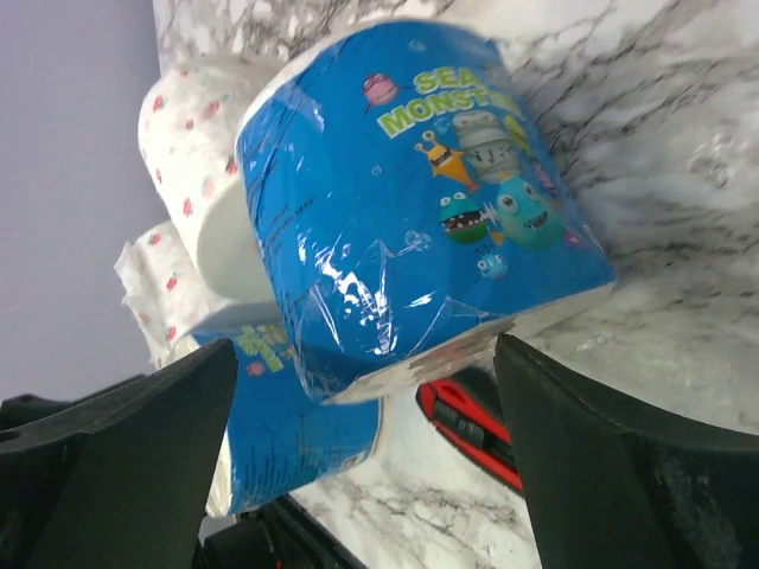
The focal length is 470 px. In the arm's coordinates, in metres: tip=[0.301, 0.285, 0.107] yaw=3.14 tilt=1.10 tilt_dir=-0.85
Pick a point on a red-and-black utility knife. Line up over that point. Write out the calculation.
Red-and-black utility knife: pixel (459, 403)
Spot straight below the gripper: (363, 348)
Error right in the picture ≈ -0.029 m (measured parallel to the ground, though from here the point appears right of the landing spot)
Error up in the picture ≈ -0.047 m
Picture right, in the arm's axes = (cos(yaw), sin(yaw)) = (cos(3.14), sin(3.14)) = (-1.000, 0.002)
Picture up, in the arm's axes = (-sin(yaw), cos(yaw)) = (-0.002, -1.000)
Move = error right × picture right + error up × picture up = -0.029 × (-1.000, 0.002) + (-0.047) × (-0.002, -1.000) = (0.029, 0.047) m
Target = tip + move = (0.301, 0.285) + (0.029, 0.047) = (0.330, 0.332) m
Distance to move = √(0.029² + 0.047²) = 0.055 m
Lined up before the move (within 0.02 m)? 0.055 ≥ 0.02, so no
